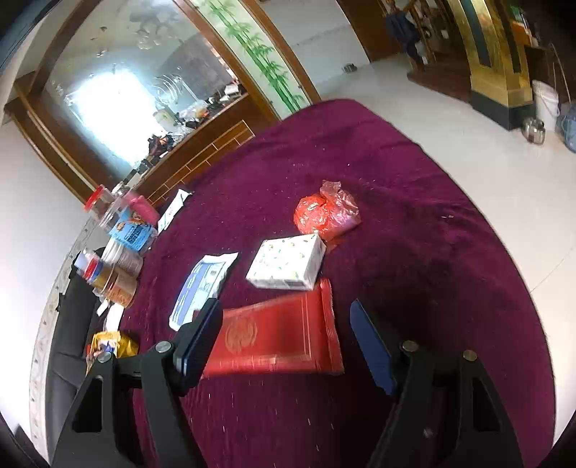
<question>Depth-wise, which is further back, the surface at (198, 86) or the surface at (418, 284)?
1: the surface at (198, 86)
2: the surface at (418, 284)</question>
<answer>1: the surface at (198, 86)</answer>
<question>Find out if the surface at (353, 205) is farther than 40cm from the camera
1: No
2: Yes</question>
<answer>1: No</answer>
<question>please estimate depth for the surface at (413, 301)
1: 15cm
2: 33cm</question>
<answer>1: 15cm</answer>
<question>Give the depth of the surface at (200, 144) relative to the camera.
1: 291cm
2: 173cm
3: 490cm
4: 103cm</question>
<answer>4: 103cm</answer>
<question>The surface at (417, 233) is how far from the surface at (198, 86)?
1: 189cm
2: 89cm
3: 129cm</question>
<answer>3: 129cm</answer>
